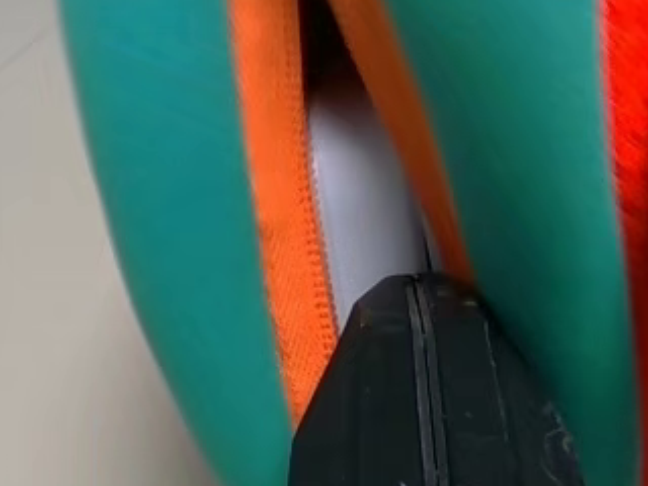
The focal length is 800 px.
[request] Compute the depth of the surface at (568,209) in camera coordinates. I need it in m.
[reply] 0.104 m
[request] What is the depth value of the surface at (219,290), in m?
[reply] 0.124 m
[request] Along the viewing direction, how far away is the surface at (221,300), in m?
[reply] 0.124 m
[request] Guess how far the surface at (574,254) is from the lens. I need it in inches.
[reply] 4.2 in
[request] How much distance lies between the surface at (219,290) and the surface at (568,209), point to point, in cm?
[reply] 5.3 cm
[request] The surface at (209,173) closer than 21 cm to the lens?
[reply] yes
